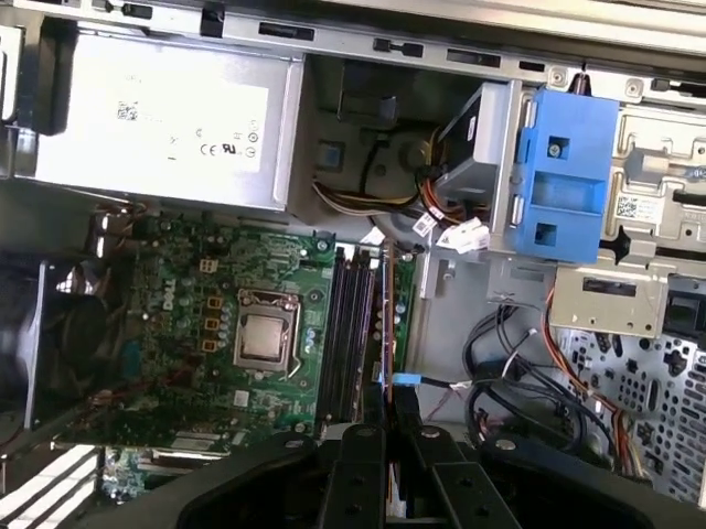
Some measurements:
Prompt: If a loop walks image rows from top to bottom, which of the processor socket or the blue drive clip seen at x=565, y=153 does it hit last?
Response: the processor socket

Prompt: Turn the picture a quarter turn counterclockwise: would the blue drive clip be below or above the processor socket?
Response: above

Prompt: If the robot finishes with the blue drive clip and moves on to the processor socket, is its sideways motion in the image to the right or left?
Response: left

